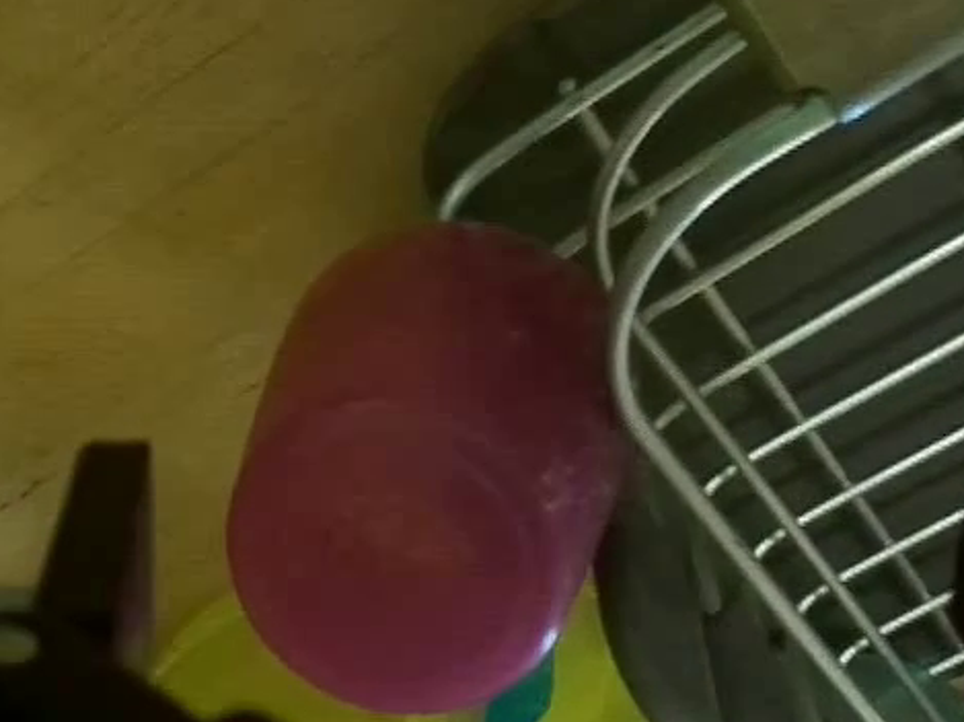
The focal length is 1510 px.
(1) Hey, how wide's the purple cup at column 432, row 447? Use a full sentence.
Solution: A gripper closing on the purple cup at column 432, row 447 needs an opening of about 6.3 cm.
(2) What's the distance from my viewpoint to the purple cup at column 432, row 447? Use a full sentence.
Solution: Looking through the camera, the purple cup at column 432, row 447 is about 24.3 cm away.
